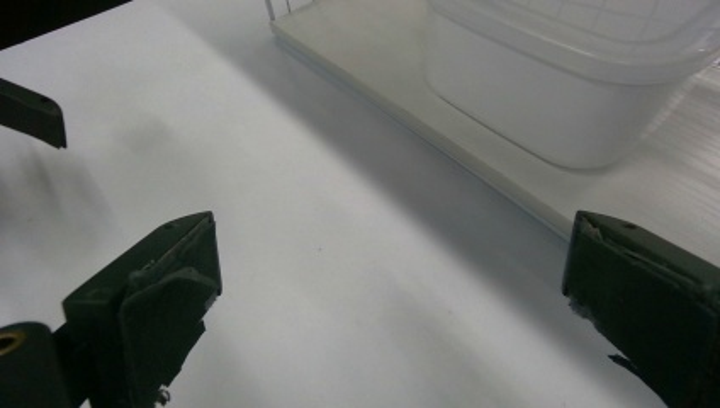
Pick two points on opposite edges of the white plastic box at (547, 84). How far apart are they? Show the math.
Real size ≈ 11.3 cm
Endpoints: (430, 84), (681, 84)
Apparent size = 681 - 430 = 251 px
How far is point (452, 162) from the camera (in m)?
0.212
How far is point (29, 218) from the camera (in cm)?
21.5
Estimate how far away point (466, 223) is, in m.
0.188
